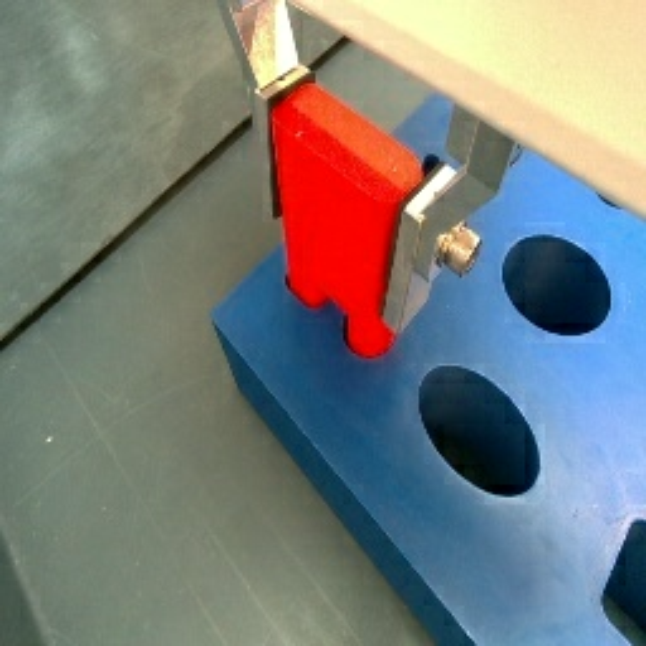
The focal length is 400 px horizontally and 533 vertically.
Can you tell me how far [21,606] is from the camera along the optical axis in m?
0.176

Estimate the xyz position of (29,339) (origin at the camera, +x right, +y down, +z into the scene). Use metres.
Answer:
(-0.184, 0.007, 0.252)

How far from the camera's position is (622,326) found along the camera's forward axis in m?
0.153

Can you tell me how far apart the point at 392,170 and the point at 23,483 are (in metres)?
0.221

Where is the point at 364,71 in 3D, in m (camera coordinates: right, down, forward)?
(0.044, -0.171, 0.354)

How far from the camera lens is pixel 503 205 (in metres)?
0.190

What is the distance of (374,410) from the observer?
14.9cm

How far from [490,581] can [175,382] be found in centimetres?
17.4

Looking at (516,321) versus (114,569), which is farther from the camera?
(114,569)

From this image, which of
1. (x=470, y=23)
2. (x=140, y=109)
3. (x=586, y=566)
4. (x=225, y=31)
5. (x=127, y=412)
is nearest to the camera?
(x=470, y=23)

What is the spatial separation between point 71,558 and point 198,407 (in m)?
0.078

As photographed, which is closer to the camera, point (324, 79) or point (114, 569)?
point (114, 569)

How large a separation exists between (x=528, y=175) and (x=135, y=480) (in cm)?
23.1

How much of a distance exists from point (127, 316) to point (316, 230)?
0.548 feet

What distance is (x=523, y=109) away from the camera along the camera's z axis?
0.062m

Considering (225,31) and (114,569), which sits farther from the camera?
(225,31)

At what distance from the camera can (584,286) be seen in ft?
0.589

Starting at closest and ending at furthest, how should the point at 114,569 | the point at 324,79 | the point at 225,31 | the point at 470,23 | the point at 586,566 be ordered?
the point at 470,23
the point at 586,566
the point at 114,569
the point at 225,31
the point at 324,79

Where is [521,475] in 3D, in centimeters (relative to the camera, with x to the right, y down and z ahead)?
(8.0, 4.4, 15.2)

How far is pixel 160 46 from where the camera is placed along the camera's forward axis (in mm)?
290

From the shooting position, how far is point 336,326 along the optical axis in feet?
0.549

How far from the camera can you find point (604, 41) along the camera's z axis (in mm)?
55

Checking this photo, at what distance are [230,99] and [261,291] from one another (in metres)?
0.190
